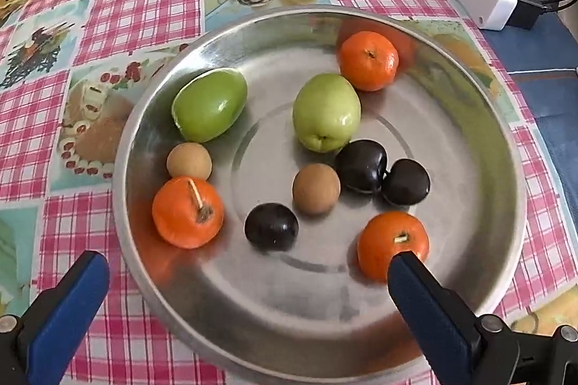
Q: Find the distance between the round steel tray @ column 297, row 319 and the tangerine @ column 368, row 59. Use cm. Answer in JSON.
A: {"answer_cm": 15.6}
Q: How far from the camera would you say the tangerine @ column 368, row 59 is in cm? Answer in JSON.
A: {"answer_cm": 18.6}
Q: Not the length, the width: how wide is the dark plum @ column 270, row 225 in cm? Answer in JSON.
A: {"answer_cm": 2.7}
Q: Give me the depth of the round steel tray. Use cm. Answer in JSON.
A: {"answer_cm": 15.4}
